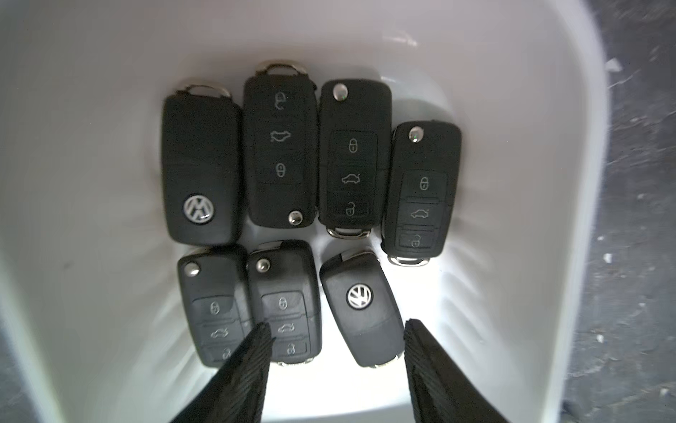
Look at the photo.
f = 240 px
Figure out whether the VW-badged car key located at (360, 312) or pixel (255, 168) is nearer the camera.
Pixel (255, 168).
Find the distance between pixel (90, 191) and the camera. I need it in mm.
81 mm.
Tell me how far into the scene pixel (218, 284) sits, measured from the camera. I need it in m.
0.115 m.
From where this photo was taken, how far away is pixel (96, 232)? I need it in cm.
8.3 cm.
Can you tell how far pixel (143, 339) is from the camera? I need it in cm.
10.2 cm.
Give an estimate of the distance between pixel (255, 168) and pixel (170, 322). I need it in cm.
8.1 cm.
